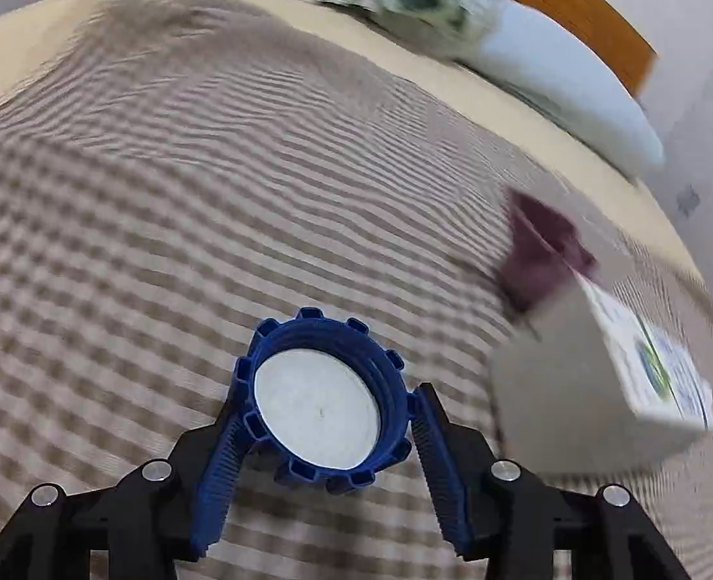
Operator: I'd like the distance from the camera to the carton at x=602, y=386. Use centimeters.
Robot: Depth: 14.6 centimeters.
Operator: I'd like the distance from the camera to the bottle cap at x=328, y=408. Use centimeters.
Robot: Depth: 12.3 centimeters.
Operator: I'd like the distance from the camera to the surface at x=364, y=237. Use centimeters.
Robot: Depth: 24.8 centimeters.
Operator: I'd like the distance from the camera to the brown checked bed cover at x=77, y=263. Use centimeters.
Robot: Depth: 15.0 centimeters.
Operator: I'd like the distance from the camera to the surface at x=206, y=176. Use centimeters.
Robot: Depth: 21.9 centimeters.
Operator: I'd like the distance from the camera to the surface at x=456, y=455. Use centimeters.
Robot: Depth: 8.4 centimeters.
